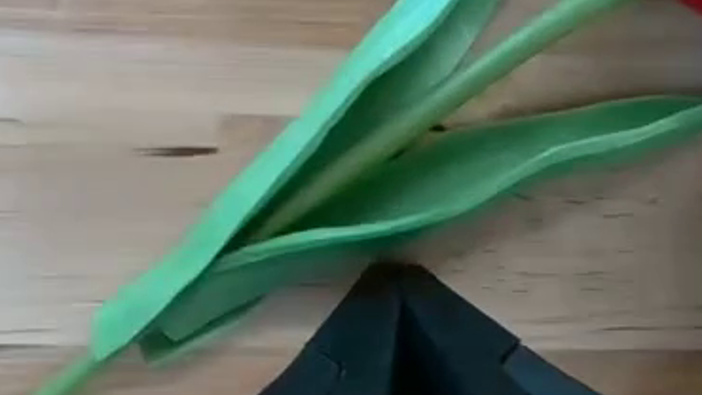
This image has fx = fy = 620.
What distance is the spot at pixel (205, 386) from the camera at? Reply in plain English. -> From the viewpoint of this photo, the spot at pixel (205, 386) is 112 mm away.
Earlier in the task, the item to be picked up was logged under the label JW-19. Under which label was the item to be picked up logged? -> The item was logged under the label JW-19.
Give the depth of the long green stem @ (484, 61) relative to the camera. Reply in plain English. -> By my estimate, the long green stem @ (484, 61) is 86 mm from the camera.
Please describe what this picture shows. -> A green stem with long green leaves lies diagonally across a light wooden surface, with a dark angular gripper at the bottom edge and a small patch of red in the upper right corner.
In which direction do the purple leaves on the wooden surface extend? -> The leaves are green rather than purple, and they extend diagonally from the lower left toward the upper right.
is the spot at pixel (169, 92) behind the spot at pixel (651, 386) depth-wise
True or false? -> false
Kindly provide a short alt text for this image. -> Leafy green stem beside a dark gripper
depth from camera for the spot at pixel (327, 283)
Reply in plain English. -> The range from the camera to the spot at pixel (327, 283) is 105 mm.
